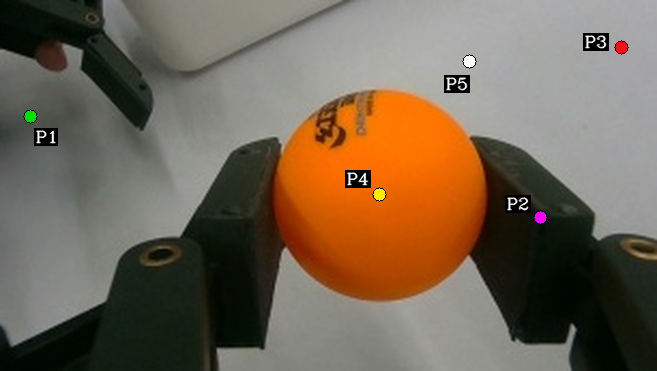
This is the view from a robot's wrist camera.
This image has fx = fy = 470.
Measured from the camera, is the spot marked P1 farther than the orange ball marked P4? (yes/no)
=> Yes.
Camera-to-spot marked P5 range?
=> 24.1 cm.
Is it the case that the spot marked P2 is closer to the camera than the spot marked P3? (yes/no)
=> Yes.
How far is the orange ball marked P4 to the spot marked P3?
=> 21.1 cm.
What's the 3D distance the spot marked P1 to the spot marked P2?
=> 30.2 cm.
